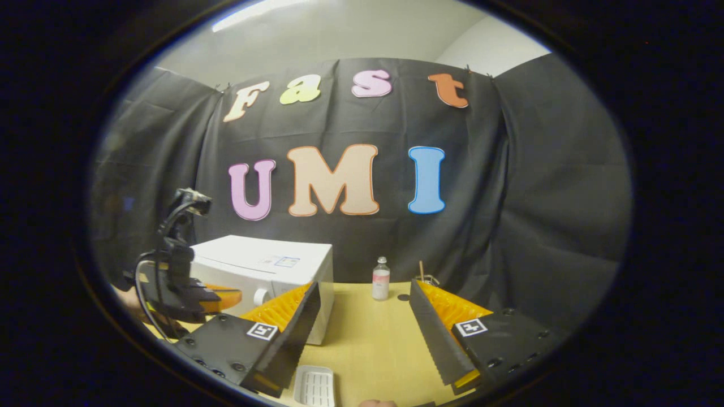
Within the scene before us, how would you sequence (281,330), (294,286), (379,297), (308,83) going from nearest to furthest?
(281,330)
(294,286)
(379,297)
(308,83)

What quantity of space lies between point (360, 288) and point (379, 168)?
1.834 ft

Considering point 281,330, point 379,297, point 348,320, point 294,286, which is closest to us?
point 281,330

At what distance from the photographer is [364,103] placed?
679 millimetres

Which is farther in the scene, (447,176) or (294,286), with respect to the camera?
(447,176)

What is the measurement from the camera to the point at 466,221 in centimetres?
69.4

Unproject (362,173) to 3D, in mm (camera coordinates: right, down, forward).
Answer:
(-4, -150, 691)

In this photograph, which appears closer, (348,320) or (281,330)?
(281,330)

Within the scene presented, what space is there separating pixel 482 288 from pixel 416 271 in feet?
1.40

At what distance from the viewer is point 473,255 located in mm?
717

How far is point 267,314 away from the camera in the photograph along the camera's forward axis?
0.275 ft

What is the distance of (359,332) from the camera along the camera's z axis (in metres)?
0.40

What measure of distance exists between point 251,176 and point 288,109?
1.298 feet

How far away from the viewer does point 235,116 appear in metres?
0.69

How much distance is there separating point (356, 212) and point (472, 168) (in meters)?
0.54

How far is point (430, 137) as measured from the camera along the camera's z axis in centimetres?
67.1

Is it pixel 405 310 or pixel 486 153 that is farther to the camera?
pixel 486 153

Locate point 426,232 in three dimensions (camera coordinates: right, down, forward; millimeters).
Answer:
(261, 114, 712)

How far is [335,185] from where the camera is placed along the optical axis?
69.6 centimetres

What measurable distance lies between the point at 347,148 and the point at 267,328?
2.335ft

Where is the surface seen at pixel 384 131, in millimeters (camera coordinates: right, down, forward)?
(87, -357, 679)

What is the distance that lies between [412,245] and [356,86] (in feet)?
2.83

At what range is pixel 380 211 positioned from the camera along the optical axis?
0.70 metres
